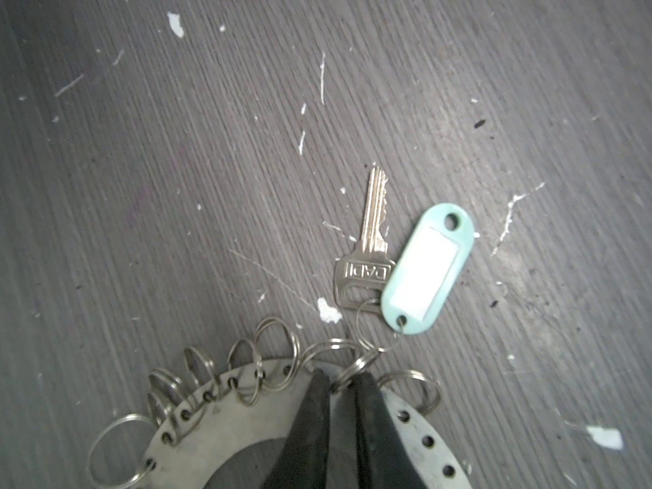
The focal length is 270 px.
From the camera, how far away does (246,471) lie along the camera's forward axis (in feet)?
0.365

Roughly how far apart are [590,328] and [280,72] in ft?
0.497

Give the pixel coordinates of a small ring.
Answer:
(364,316)

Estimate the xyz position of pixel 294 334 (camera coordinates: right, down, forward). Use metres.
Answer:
(-0.012, 0.033, 0.110)

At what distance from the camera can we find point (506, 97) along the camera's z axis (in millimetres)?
100

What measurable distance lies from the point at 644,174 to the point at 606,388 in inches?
2.90

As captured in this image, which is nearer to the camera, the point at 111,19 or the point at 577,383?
the point at 577,383

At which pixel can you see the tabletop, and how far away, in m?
(109,168), 0.126 m

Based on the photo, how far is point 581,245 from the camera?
95 mm

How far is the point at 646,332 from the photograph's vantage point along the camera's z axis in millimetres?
91

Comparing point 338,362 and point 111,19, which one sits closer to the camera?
point 338,362

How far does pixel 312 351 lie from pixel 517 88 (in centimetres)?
12.5

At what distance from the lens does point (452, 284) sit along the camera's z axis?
9.9 cm

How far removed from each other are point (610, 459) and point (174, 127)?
20.5 cm

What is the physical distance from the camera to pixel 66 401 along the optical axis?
12.5 cm

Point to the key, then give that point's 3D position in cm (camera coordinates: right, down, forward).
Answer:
(368, 241), at (1.7, -0.1, 10.6)

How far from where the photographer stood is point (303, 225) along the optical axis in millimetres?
111

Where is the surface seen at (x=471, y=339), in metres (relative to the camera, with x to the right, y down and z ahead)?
(0.055, 0.033, 0.100)

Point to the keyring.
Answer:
[236,419]

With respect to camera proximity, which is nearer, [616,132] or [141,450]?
[616,132]

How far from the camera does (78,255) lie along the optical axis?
0.417 ft
